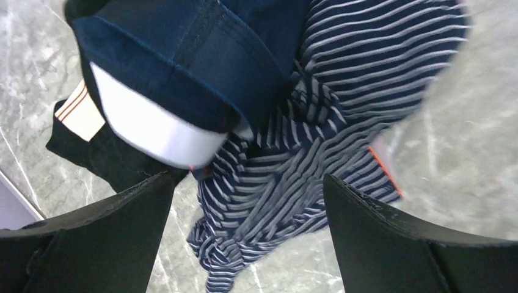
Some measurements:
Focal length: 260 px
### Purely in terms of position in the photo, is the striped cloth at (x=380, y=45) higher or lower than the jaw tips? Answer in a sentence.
The striped cloth at (x=380, y=45) is higher in the photo.

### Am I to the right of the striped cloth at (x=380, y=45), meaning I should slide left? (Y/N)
N.

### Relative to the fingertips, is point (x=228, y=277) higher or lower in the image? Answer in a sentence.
In the image, point (x=228, y=277) appears lower than the fingertips.

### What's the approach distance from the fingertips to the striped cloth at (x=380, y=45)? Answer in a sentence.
Looking down the gripper's axis, the fingertips are behind the striped cloth at (x=380, y=45) by 2.1 in.

